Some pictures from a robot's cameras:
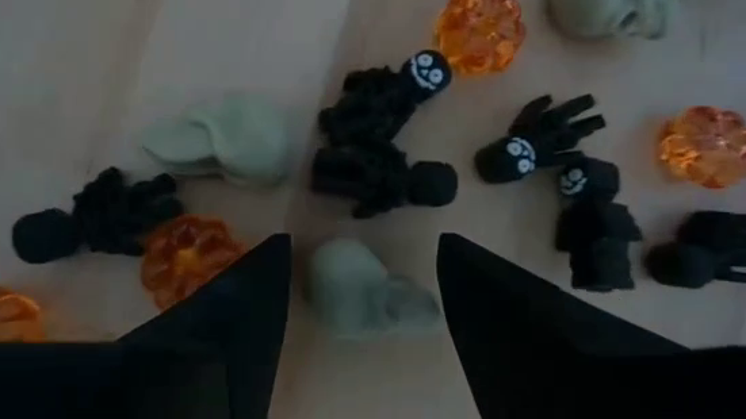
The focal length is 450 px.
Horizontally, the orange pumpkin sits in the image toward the left.
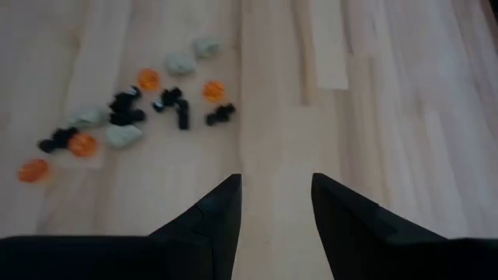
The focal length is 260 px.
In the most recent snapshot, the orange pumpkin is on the left.
